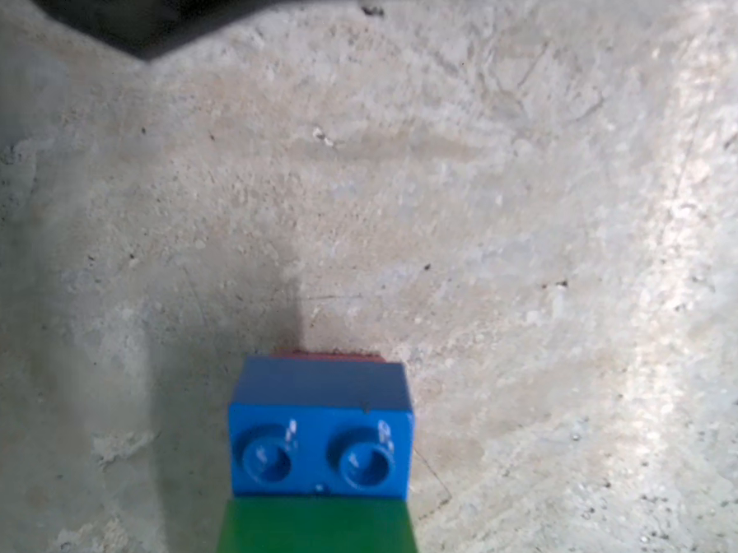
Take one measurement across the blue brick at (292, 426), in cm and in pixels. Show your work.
True span ≈ 3.0 cm
Endpoints: (228, 425), (412, 429)
Apparent span = √((412 - 228)² + (429 - 425)²) = 184 px
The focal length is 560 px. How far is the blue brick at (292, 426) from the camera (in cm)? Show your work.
Depth = focal length × true span / apparent span = 560 × 3.0 / 184 = 9.1 cm
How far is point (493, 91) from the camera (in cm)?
12.4
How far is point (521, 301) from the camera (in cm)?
14.0
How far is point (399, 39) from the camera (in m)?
0.122
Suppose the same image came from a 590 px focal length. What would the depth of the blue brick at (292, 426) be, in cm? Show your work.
Depth = focal length × true span / apparent span = 590 × 3.0 / 184 = 9.6 cm
